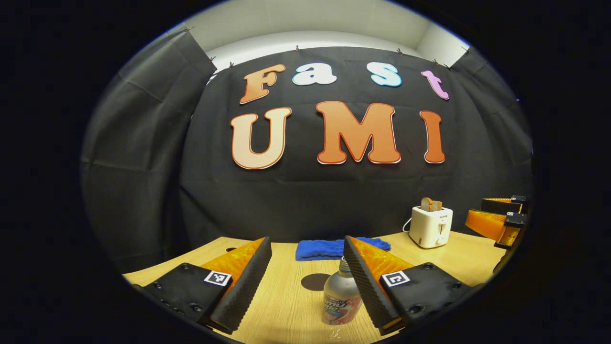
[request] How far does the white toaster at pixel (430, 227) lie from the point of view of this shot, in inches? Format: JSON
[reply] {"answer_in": 14.7}
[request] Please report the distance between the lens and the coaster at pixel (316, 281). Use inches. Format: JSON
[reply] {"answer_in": 12.4}
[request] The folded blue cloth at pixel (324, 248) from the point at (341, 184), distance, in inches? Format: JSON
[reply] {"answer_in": 11.2}
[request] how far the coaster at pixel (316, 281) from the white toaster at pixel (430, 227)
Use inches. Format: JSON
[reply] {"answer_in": 17.0}
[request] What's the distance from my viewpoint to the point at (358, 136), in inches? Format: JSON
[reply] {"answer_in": 22.8}
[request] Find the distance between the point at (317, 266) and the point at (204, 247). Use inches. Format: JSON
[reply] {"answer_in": 18.4}
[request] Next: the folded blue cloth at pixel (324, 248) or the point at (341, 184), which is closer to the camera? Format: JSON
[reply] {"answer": "folded blue cloth at pixel (324, 248)"}
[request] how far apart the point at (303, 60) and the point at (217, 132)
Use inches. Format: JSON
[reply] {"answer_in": 25.4}
